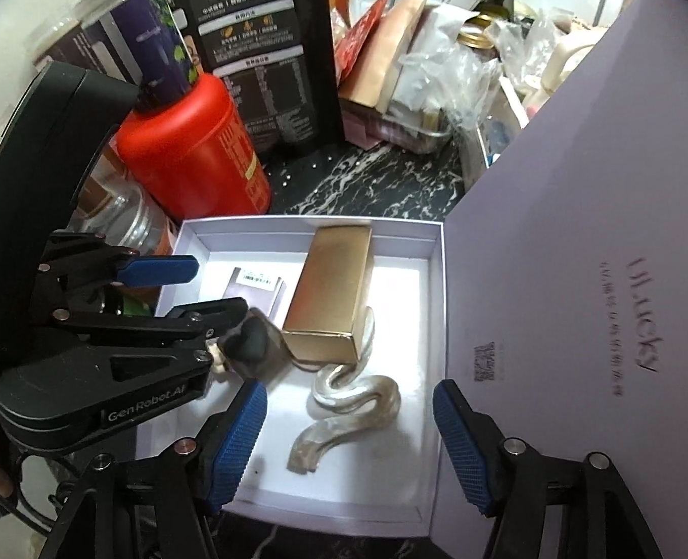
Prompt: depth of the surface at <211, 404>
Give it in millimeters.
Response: Approximately 235 mm

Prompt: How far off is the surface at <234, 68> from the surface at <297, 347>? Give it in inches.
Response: Approximately 10 in

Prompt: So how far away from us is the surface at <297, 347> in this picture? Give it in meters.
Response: Approximately 0.20 m

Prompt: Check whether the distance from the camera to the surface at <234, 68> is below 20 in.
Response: Yes

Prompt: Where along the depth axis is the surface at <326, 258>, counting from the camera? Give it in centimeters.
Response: Approximately 22 cm

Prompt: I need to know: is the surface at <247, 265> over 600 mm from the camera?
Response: No

